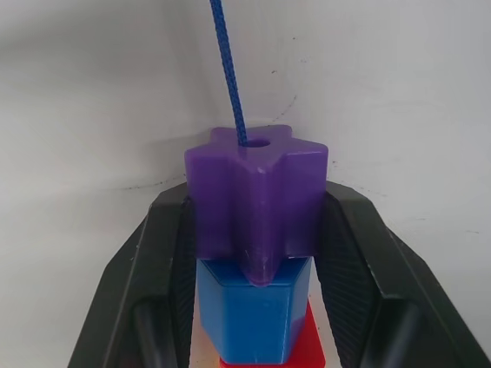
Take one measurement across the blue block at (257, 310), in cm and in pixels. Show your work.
Real size ≈ 3.1 cm
Endpoints: (201, 312), (305, 310)
Size in pixels = √((305 − 201)² + (312 − 310)²) = 104 px
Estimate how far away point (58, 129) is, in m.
0.102
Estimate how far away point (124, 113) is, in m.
0.099
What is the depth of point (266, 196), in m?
0.073
